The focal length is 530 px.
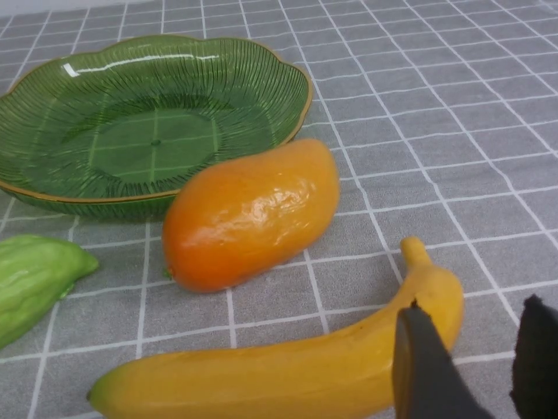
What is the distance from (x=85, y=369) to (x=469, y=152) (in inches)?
11.44

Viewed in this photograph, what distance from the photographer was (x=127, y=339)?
0.272 meters

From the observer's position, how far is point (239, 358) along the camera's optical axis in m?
0.221

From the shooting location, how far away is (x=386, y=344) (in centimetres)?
22.0

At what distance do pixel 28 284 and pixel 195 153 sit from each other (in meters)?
0.173

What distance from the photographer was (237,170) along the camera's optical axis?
288 millimetres

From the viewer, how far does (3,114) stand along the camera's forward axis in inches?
15.49

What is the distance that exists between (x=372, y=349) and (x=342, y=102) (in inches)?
10.91

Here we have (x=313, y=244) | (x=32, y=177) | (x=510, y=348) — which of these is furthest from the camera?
(x=32, y=177)

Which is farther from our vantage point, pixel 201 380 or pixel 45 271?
pixel 45 271

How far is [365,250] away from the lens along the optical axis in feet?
1.029

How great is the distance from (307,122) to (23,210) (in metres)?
0.222

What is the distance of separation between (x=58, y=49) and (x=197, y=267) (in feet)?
1.386

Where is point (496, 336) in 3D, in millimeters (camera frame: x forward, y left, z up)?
(264, -107, -63)

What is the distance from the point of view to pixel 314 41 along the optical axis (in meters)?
0.552

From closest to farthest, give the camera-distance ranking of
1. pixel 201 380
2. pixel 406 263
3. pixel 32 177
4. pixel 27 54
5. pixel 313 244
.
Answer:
pixel 201 380 < pixel 406 263 < pixel 313 244 < pixel 32 177 < pixel 27 54

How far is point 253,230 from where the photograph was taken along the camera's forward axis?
0.268 meters

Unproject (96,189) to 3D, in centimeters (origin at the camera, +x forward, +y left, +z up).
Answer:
(37.2, 13.0, 1.4)

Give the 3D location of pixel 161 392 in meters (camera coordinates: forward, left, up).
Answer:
(0.207, 0.046, -0.073)

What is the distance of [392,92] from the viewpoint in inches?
18.05

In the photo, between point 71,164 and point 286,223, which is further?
point 71,164

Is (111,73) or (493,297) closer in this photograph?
(493,297)

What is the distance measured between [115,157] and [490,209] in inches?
10.66
